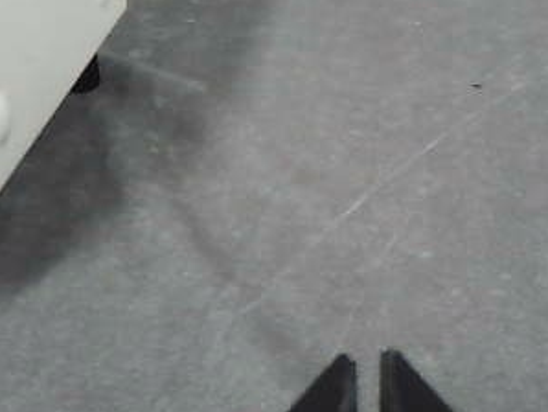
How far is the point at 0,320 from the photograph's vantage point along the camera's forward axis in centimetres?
29.6

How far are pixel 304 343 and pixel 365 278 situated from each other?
0.134ft

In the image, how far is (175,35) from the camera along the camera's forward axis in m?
0.480

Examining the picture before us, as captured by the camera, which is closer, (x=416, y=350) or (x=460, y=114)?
(x=416, y=350)

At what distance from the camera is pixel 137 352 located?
0.285 meters

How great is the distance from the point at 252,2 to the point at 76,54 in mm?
183

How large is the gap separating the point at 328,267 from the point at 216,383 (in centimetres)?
6.9

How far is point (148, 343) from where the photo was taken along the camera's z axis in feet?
0.944

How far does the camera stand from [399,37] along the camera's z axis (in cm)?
48.7

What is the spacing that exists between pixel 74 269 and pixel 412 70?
224 mm

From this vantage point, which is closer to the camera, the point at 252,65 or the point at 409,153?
the point at 409,153

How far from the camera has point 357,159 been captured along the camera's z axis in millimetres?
380

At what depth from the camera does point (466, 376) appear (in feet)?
0.901

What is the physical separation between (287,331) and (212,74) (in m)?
0.195

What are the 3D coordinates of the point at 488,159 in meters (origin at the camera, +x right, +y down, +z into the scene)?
(0.100, -0.022, 0.381)

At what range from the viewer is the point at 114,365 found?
0.919 feet

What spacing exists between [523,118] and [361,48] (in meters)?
0.109

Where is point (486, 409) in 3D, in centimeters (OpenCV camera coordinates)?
(6.8, 6.5, 26.3)

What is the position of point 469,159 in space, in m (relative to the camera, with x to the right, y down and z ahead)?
(0.092, -0.022, 0.381)

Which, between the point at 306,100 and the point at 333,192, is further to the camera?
the point at 306,100

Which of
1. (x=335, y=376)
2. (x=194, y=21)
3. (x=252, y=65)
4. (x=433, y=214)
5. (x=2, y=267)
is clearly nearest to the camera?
(x=335, y=376)

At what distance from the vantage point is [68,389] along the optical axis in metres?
0.272

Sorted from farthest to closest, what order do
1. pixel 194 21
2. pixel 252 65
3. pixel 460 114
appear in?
pixel 194 21, pixel 252 65, pixel 460 114
